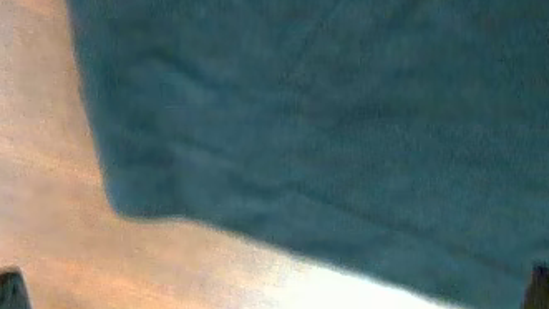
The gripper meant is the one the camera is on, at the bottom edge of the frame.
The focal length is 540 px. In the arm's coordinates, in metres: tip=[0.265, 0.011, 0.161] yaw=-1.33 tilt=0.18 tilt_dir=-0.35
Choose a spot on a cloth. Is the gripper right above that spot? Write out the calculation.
Cloth: pixel (442, 14)
Spot straight below the gripper: (243, 68)
Offset right in the image ≈ 0.095 m
Offset up in the image ≈ 0.025 m
Image right, in the arm's axes = (cos(yaw), sin(yaw)) = (cos(-1.33), sin(-1.33)) = (0.238, -0.971)
Image up, in the arm's axes = (-sin(yaw), cos(yaw)) = (0.971, 0.238)
Move = offset right · image right + offset up · image up = 0.095 · (0.238, -0.971) + 0.025 · (0.971, 0.238) = (0.047, -0.086) m
New position = tip + move = (0.265, 0.011) + (0.047, -0.086) = (0.312, -0.075) m
Length of the move = √(0.047² + (-0.086)²) = 0.098 m
Lined up (within 0.02 m)? 0.098 ≥ 0.02, so no
